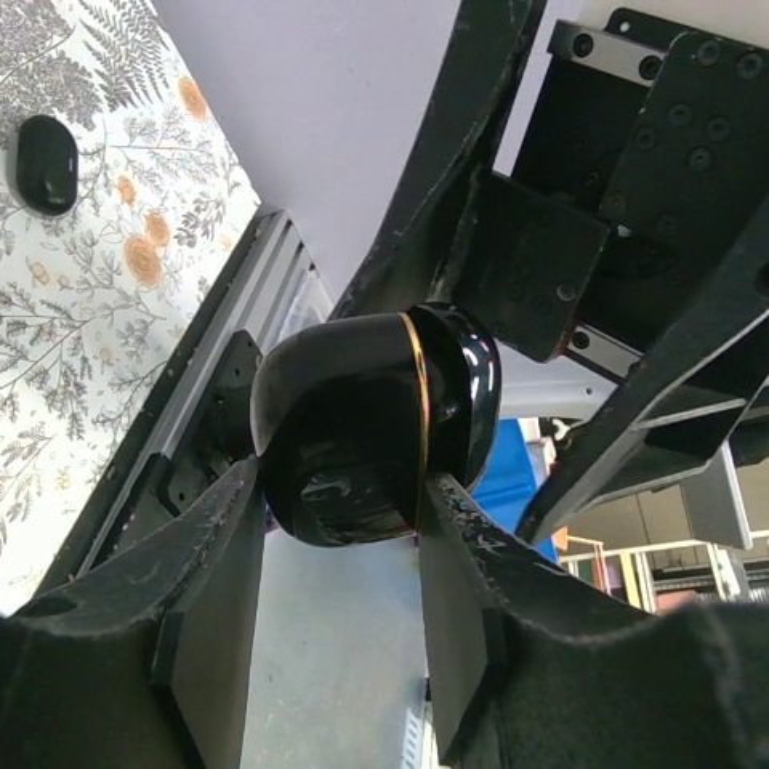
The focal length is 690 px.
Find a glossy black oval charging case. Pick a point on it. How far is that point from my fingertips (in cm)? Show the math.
Where the fingertips would meet: at (339, 478), depth: about 14.9 cm
Glossy black oval charging case: at (47, 144), depth: about 43.0 cm
Forward = object depth - fingertip depth = 43.0 - 14.9 = 28.1 cm
Right of the fingertips: about -18.8 cm
Down from the fingertips: about -17.4 cm
Distance = sqrt(forward^2 + right^2 + down^2) = sqrt(28.1^2 + (-18.8)^2 + (-17.4)^2) = 38.0 cm
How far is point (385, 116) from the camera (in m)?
0.689
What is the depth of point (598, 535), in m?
4.250
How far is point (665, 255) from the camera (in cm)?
19.6
